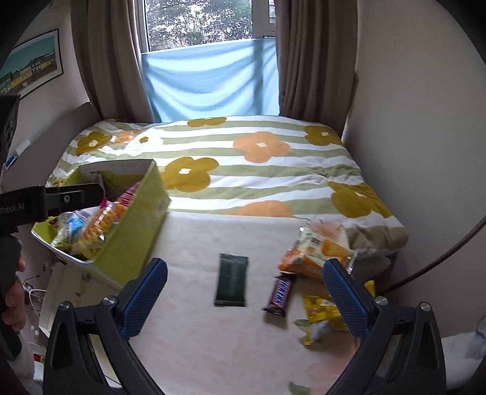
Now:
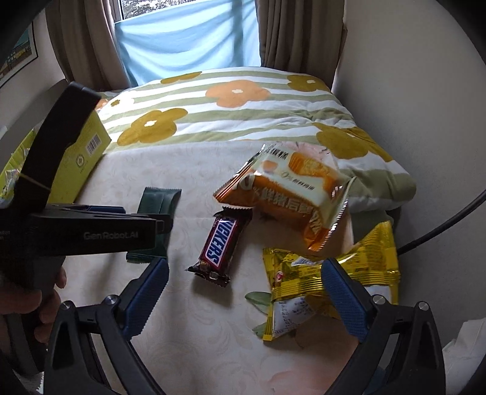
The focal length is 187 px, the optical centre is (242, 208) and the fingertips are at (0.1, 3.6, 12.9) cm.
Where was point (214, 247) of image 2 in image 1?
[278, 296]
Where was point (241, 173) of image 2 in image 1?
[292, 252]
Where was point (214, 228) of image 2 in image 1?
[277, 285]
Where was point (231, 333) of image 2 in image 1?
[286, 343]
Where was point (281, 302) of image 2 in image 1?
[315, 324]
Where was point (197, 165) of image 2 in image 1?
[257, 239]
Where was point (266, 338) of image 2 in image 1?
[306, 343]
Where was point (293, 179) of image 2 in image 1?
[323, 259]
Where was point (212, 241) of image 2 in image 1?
[276, 293]
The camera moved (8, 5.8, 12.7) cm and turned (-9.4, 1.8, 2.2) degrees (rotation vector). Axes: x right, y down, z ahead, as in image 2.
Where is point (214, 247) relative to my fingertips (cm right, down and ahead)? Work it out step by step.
In image 1: (278, 296)
Lens distortion: too large to triangulate
Depth ≈ 17.0 cm
Right of the camera ≈ -2.6 cm
Down from the camera ≈ 3.7 cm
Offset = (right, down, depth) − fingertips = (-2.6, 3.7, 17.0) − (0.1, 3.6, 12.9) = (-2.7, 0.1, 4.1) cm
Would the fingertips close on that exact spot? no
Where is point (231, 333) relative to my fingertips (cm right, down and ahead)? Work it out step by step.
In image 1: (286, 343)
Lens distortion: too large to triangulate
Depth ≈ 14.2 cm
Right of the camera ≈ -1.1 cm
Down from the camera ≈ 11.3 cm
Offset = (right, down, depth) − fingertips = (-1.1, 11.3, 14.2) − (0.1, 3.6, 12.9) = (-1.2, 7.7, 1.3) cm
Would the fingertips close on that exact spot? no
